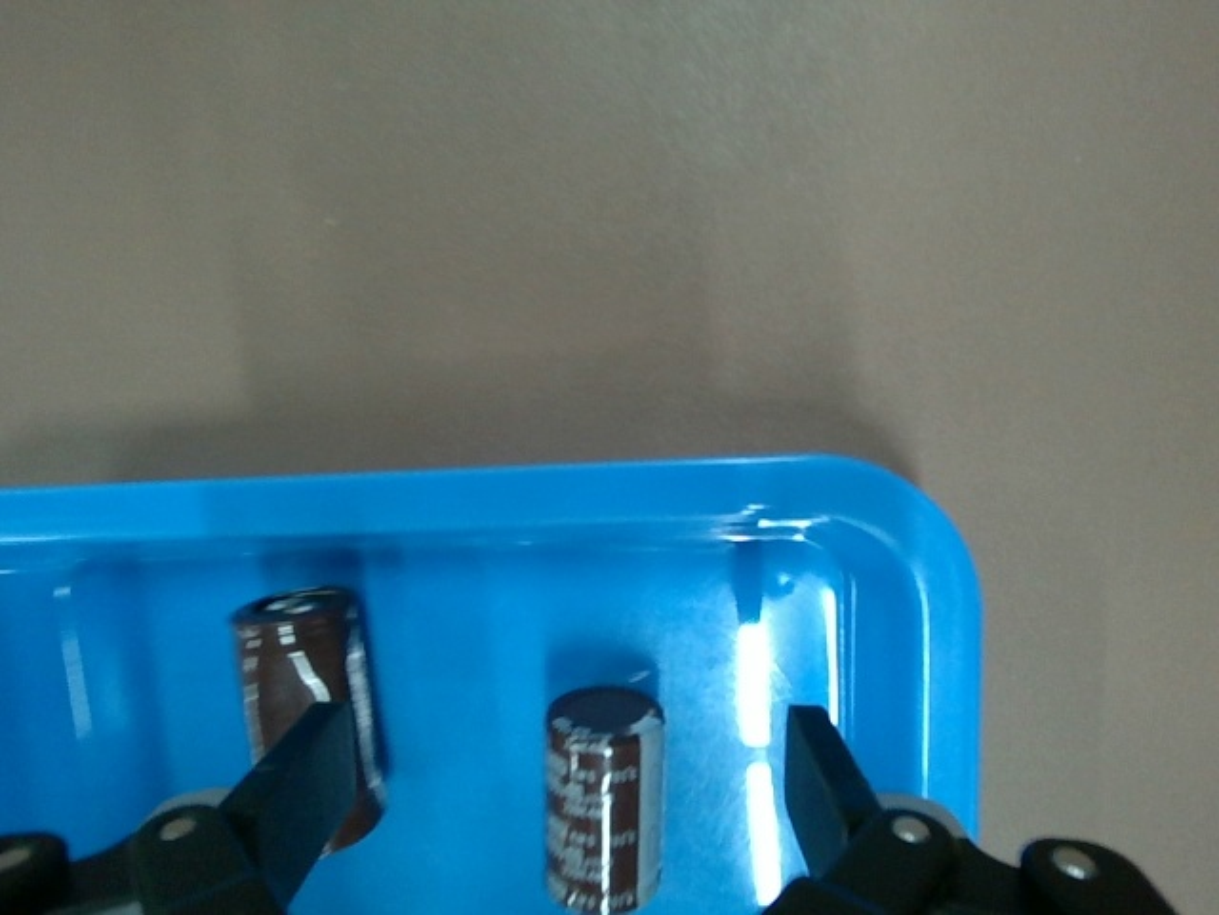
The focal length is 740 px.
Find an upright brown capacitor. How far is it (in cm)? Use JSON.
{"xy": [606, 799], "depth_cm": 17.2}
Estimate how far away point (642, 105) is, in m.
0.179
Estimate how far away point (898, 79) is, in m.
0.173
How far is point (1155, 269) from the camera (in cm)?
17.4
